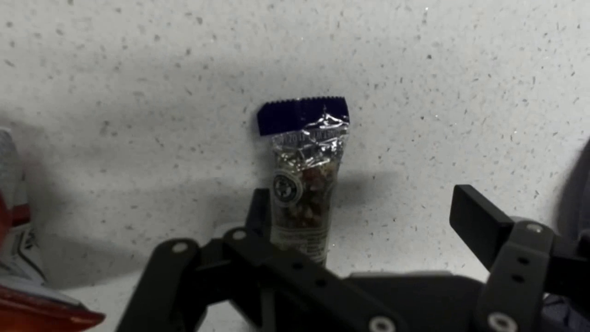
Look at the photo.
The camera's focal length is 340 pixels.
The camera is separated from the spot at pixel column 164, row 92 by 15.7 cm.
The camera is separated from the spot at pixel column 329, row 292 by 7.9 cm.
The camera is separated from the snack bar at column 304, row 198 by 17.2 cm.
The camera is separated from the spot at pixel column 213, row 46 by 15.2 cm.
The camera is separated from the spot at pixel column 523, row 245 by 10.0 cm.
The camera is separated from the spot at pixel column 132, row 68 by 15.1 cm.
